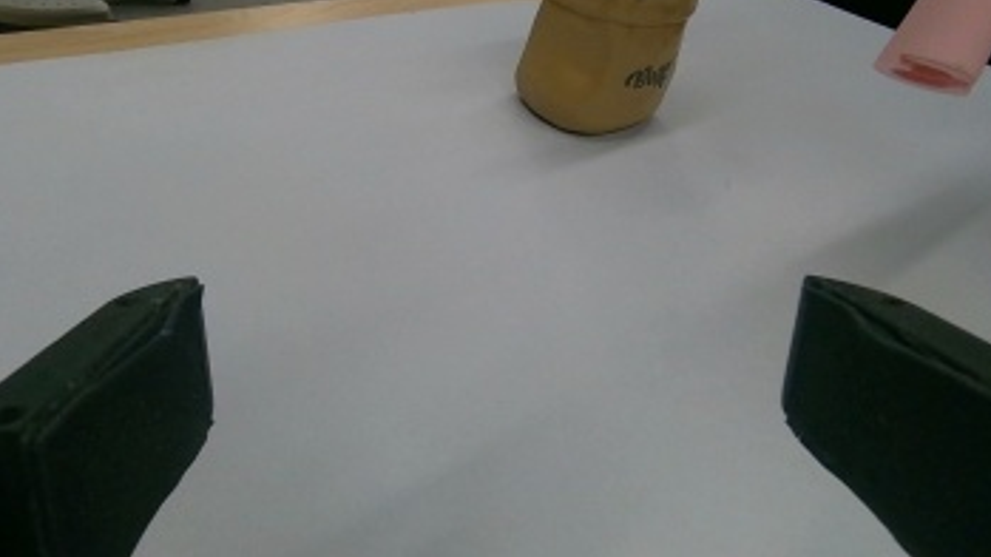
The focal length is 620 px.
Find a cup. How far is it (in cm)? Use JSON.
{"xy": [603, 44], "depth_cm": 29.6}
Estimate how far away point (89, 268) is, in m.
0.218
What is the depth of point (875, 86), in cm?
42.4
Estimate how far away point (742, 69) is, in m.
0.422
